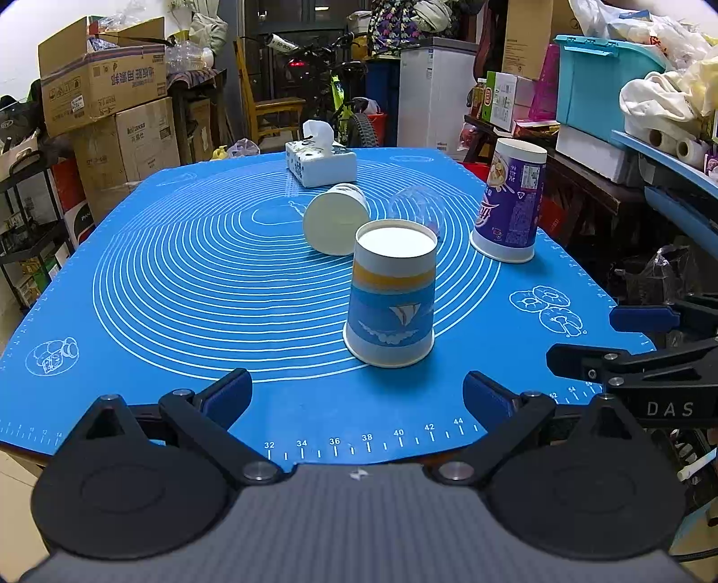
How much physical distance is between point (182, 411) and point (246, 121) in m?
2.277

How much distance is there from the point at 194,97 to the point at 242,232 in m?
1.467

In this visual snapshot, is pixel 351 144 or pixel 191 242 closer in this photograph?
pixel 191 242

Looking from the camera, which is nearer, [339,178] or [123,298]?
[123,298]

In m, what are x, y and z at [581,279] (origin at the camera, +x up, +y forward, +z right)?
(0.016, 0.316, 0.246)

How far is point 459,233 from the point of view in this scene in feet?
1.270

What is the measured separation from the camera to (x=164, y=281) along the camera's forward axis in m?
0.306

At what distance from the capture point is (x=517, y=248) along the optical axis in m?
0.328

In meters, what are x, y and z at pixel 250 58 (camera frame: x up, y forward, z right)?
(1.827, 2.021, -0.851)

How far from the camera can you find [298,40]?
7.778 ft

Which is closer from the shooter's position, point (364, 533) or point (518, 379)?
point (364, 533)

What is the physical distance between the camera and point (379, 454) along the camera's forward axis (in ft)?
0.577

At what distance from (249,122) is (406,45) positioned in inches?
42.68

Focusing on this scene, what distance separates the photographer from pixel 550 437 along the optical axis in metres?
0.084

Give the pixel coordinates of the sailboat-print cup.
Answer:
[391, 294]

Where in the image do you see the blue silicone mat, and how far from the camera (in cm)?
(180,287), 29.7 cm

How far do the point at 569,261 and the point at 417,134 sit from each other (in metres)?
1.530

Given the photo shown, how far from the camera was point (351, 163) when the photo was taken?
49.6 cm

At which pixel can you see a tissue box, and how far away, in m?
(321,166), 0.481 m

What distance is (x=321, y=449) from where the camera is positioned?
0.178 m
